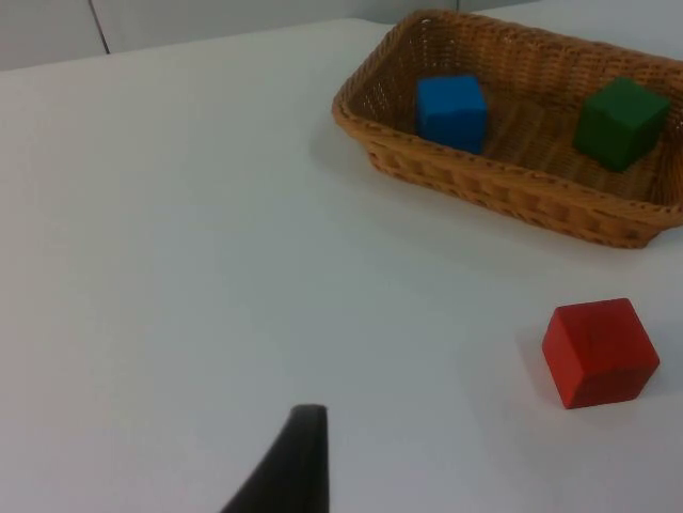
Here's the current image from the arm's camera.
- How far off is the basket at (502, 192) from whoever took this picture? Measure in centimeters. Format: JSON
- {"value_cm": 51.3}
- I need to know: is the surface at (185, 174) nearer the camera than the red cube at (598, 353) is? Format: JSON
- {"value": false}
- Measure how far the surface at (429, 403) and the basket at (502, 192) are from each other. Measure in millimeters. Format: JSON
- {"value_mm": 181}
